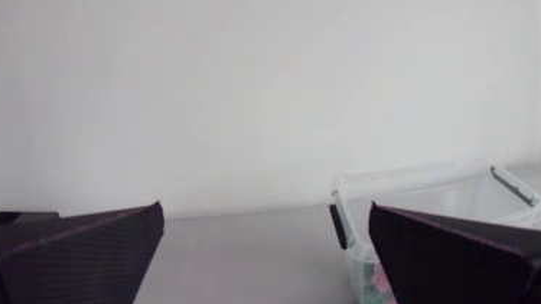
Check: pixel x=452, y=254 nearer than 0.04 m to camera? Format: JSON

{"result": false}

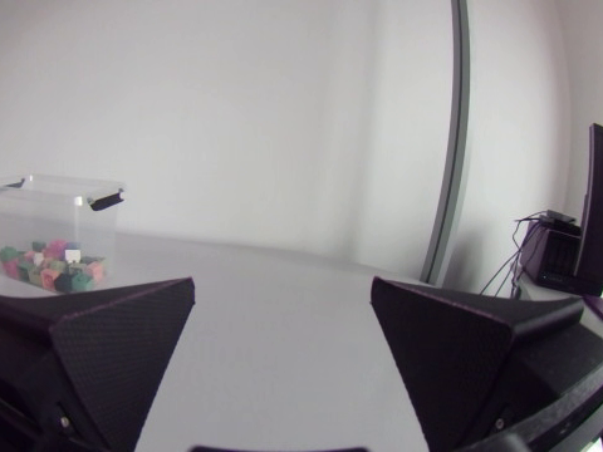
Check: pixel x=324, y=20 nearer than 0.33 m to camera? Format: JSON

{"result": false}

